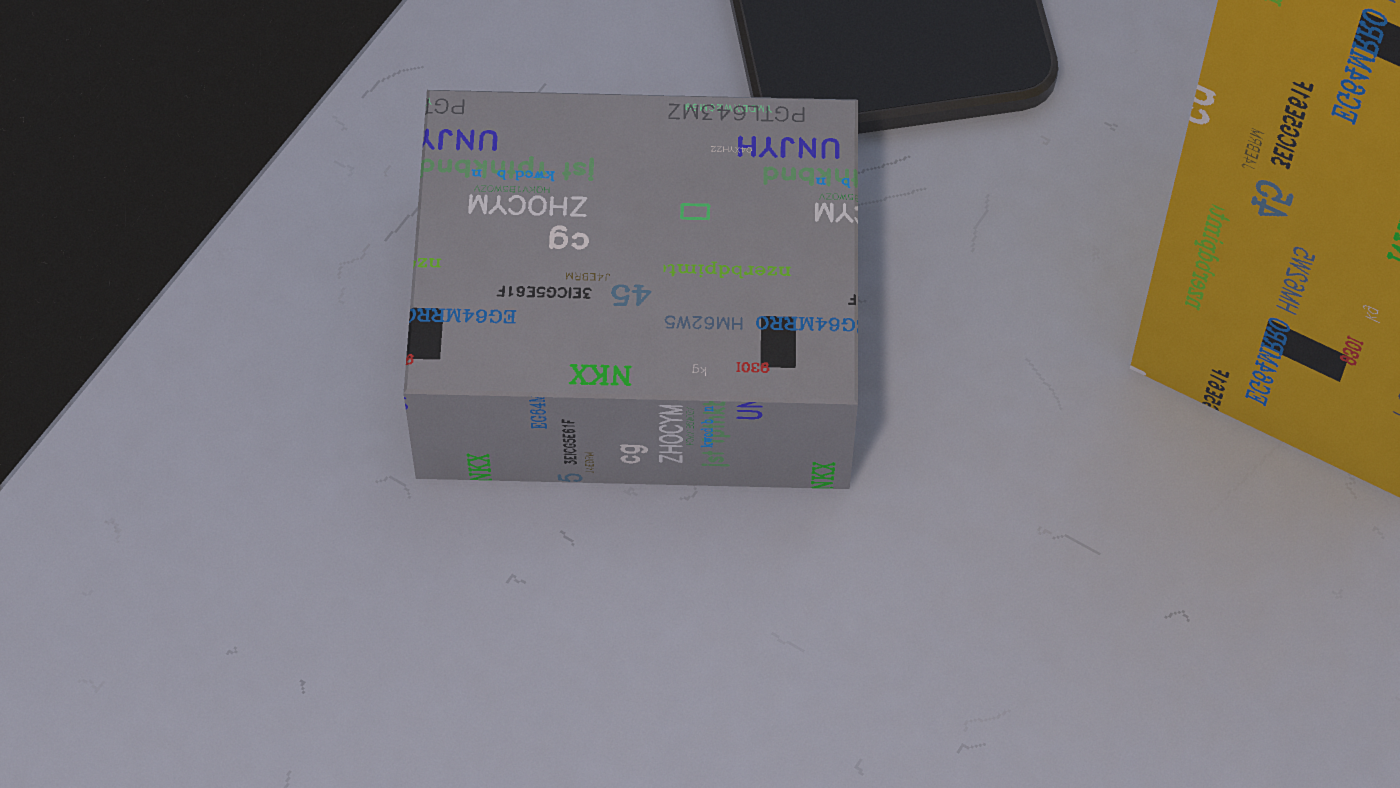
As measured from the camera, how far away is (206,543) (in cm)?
77.7

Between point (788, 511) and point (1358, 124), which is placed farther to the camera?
point (788, 511)

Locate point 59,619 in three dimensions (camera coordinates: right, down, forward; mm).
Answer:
(-147, 52, 767)

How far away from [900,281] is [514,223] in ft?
0.335

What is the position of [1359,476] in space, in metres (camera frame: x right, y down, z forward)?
(0.156, 0.019, 0.786)

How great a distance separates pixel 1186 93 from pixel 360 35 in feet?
3.185

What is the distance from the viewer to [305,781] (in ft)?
2.454

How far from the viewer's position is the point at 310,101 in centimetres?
174.2

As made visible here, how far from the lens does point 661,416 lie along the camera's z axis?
0.756m

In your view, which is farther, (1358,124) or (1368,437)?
(1368,437)

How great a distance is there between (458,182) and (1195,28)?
202mm

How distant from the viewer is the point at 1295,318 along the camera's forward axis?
0.747m

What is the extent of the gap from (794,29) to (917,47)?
0.103ft

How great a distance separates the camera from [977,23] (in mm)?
842

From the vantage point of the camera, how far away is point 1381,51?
2.156 feet

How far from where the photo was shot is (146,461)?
2.585ft

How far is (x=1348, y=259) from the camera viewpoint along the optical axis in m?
0.719

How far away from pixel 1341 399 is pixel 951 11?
151mm

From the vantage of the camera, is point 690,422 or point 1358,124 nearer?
point 1358,124

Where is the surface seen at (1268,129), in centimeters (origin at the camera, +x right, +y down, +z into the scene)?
(11.9, -5.5, 69.7)

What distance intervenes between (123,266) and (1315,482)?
3.146 feet
